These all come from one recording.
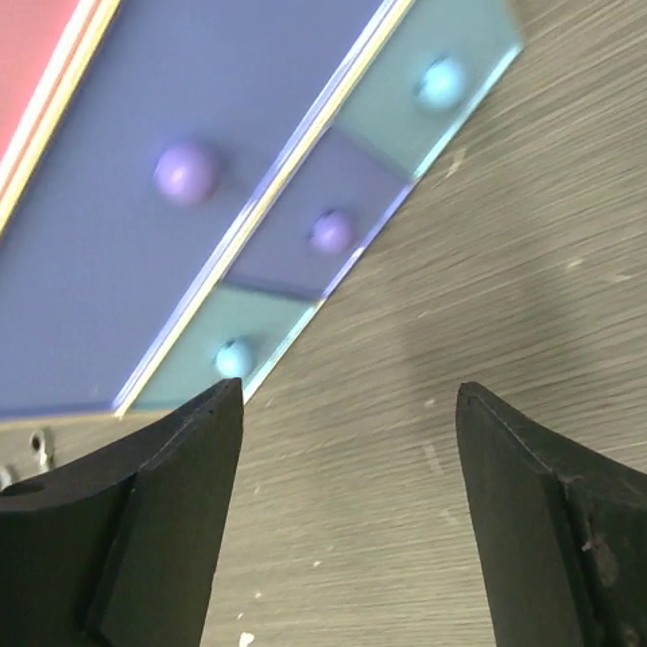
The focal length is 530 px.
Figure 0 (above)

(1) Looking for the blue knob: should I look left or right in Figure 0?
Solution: right
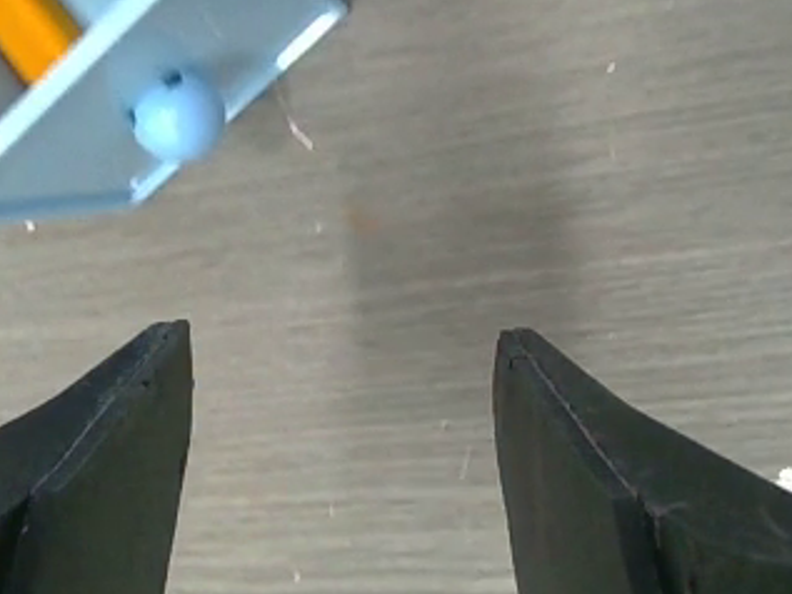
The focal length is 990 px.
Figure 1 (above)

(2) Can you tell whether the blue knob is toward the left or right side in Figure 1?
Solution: left
